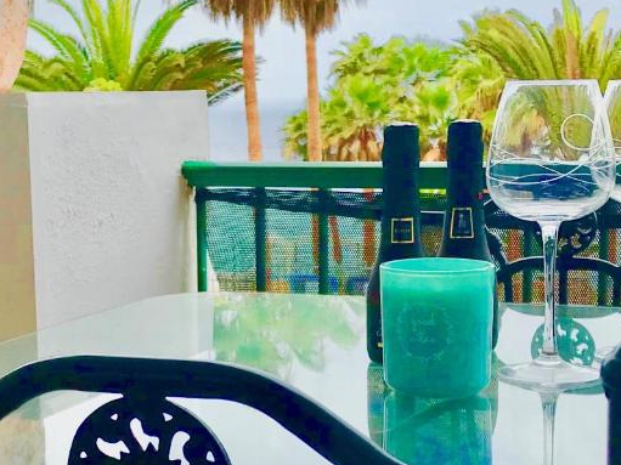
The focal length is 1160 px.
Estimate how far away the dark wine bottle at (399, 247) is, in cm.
127.1
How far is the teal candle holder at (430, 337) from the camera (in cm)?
117.3
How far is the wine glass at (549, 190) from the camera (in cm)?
116.5
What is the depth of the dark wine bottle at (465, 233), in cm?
129.3
